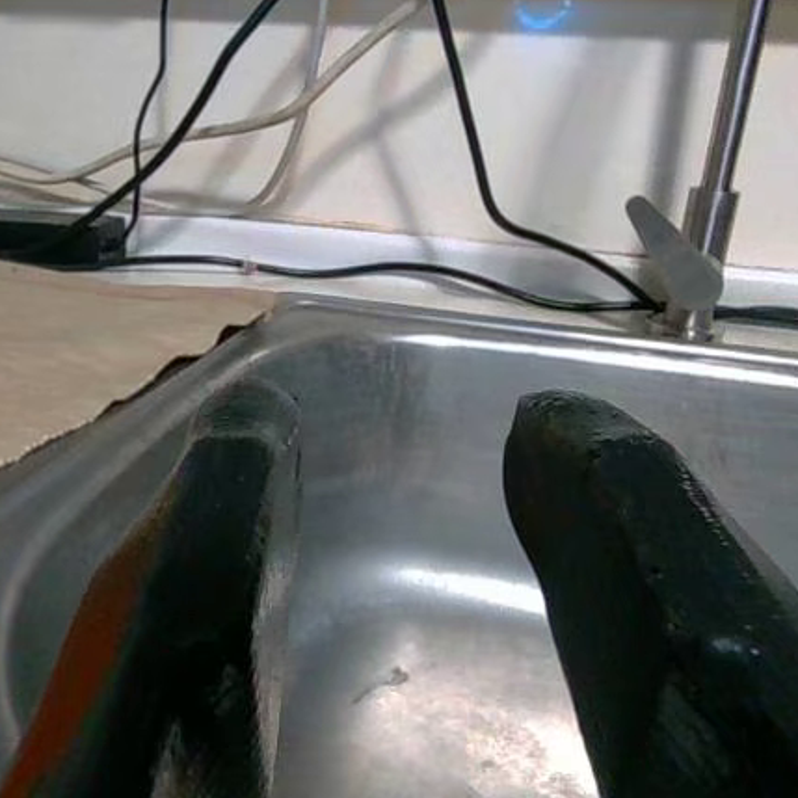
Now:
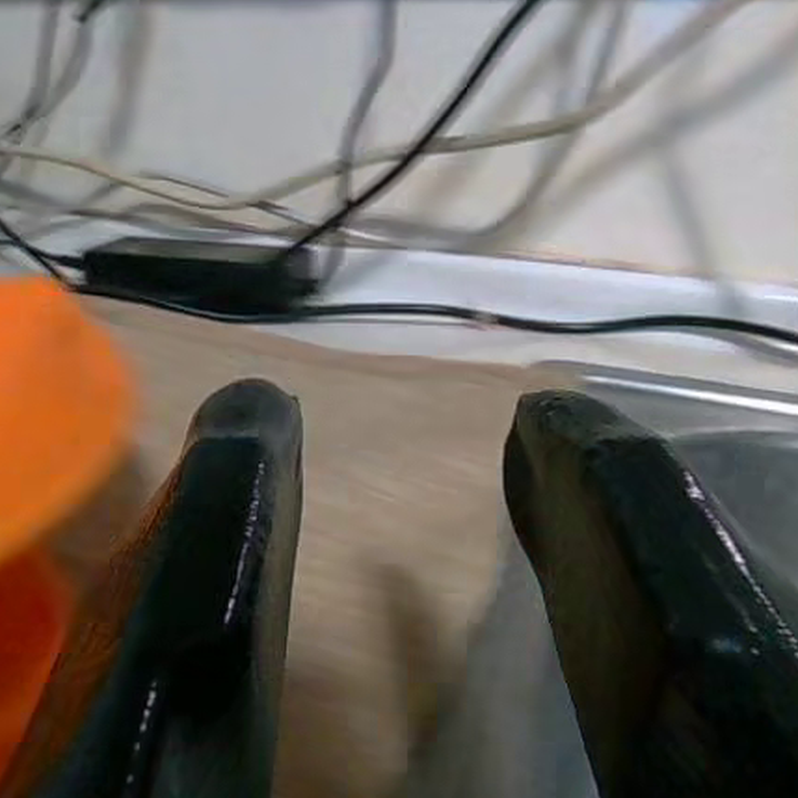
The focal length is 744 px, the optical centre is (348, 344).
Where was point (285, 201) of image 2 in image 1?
[96, 177]
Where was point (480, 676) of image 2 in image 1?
[112, 430]
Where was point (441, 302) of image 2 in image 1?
[216, 254]
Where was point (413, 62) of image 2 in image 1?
[190, 68]
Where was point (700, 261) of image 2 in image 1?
[408, 222]
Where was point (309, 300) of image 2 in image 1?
[115, 254]
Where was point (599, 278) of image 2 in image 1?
[338, 236]
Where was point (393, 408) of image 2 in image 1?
[138, 317]
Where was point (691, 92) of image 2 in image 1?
[389, 95]
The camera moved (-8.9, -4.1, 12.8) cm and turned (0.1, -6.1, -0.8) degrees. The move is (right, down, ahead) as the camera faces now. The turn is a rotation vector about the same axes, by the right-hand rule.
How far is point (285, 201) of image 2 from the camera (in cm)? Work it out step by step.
Match in image 1: (96, 177)
Lens distortion: small
Without the rotation = (96, 177) rotated by (-0.1, 6.1, 0.8) degrees = (184, 180)
Shift in x = 184 - 285 = -101 px
Pixels from centre = 184 - 348 = -164 px
Depth = (focal length * move right - pixels from centre * move ahead) / shift = (744 * (-8.9) - (-164) * 12.8) / (-101) = (-6621.6 - (-2099.2)) / (-101) = -4522.4 / (-101) = 44.8 cm
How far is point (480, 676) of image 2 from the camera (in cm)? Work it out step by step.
Match in image 1: (112, 430)
Lens distortion: small
Without the rotation = (112, 430) rotated by (-0.1, 6.1, 0.8) degrees = (195, 426)
Shift in x = 195 - 480 = -285 px
Pixels from centre = 195 - 348 = -153 px
Depth = (focal length * move right - pixels from centre * move ahead) / shift = (744 * (-8.9) - (-153) * 12.8) / (-285) = (-6621.6 - (-1958.4)) / (-285) = -4663.2 / (-285) = 16.4 cm
